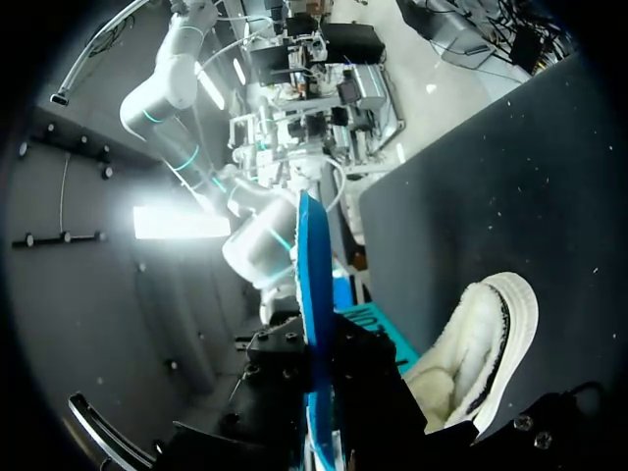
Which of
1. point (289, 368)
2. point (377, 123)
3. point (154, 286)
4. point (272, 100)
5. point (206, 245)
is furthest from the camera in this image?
point (206, 245)

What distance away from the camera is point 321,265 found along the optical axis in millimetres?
97

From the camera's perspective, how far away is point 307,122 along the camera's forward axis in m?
3.115

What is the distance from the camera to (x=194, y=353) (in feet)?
8.314

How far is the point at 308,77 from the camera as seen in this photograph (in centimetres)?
167.3

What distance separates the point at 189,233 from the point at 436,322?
2713 millimetres

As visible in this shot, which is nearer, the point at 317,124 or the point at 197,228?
the point at 197,228

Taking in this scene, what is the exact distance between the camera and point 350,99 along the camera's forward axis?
1.480 meters

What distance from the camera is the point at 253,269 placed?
0.332 meters

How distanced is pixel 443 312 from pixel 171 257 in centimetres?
337.7

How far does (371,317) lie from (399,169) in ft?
1.377

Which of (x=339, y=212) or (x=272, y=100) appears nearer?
(x=339, y=212)

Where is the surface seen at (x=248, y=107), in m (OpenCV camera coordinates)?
(-2.629, -4.808, 5.835)

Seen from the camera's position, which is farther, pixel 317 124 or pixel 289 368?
pixel 317 124

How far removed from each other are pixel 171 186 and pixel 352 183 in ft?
10.233

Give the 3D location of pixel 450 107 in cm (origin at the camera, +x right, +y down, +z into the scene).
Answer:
(75.2, -80.2, 85.0)

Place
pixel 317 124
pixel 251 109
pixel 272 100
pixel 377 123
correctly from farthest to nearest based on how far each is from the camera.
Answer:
pixel 251 109 → pixel 317 124 → pixel 377 123 → pixel 272 100

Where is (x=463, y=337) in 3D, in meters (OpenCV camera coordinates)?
(0.123, 0.082, 0.137)

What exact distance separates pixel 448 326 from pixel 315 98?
219.7 cm

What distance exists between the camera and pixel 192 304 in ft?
10.701

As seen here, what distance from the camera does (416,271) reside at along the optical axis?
0.339 metres

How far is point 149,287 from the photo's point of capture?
2124mm

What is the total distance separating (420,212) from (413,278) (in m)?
0.129
